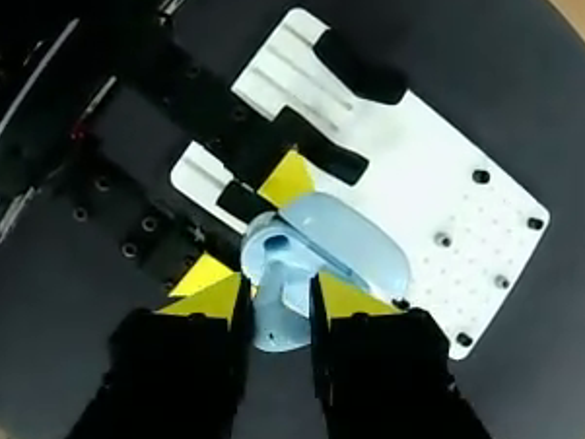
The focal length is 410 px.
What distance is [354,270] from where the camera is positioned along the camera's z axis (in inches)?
4.80

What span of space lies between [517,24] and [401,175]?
0.19 metres

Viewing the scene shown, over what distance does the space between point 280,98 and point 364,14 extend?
97 mm

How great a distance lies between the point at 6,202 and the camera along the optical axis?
0.390 feet

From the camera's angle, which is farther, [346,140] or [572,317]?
[572,317]

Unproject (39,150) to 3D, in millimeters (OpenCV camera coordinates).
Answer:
(-77, -17, 108)

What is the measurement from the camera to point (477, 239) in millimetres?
322

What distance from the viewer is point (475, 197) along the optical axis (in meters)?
0.32

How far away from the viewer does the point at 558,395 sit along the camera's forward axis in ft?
1.29

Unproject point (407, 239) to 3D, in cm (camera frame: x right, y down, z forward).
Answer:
(8.8, 1.8, 31.1)

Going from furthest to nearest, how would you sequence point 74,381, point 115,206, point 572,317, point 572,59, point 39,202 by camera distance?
point 572,317 > point 572,59 > point 74,381 > point 39,202 > point 115,206

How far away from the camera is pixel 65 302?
0.28m

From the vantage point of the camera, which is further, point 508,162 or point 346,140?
point 508,162

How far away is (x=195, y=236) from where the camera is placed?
0.14 meters

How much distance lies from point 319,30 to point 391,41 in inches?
2.42

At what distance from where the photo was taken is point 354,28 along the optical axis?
28.5 centimetres

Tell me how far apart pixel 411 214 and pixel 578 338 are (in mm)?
293

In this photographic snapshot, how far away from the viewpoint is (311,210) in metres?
0.12

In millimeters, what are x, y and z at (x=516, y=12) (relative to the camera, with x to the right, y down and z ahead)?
(211, -181, 305)

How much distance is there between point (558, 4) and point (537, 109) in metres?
1.26

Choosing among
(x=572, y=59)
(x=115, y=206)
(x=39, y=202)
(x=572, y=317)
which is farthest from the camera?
(x=572, y=317)

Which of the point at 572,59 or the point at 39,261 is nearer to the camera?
the point at 39,261

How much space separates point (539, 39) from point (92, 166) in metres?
0.39
